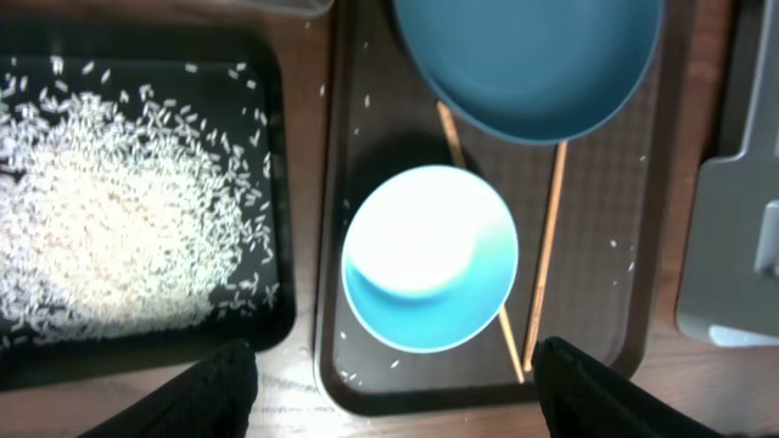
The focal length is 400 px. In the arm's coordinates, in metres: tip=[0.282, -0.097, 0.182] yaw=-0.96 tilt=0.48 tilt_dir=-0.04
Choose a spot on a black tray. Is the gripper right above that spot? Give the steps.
Black tray: pixel (144, 50)
Going straight down, the gripper lands at: (308, 247)
Gap right in the image ~ -0.096 m
Gap up in the image ~ 0.121 m
Image right, in the arm's axes = (cos(yaw), sin(yaw)) = (cos(-0.96), sin(-0.96)) = (0.574, -0.819)
Image up, in the arm's axes = (-sin(yaw), cos(yaw)) = (0.819, 0.574)
Move = gap right * image right + gap up * image up = -0.096 * (0.574, -0.819) + 0.121 * (0.819, 0.574) = (0.044, 0.148) m
Goal = tip + move = (0.282, -0.097) + (0.044, 0.148) = (0.326, 0.051) m
Length of the move = sqrt(0.044**2 + 0.148**2) = 0.154 m
Lined up (within 0.02 m)? 0.154 >= 0.02, so no
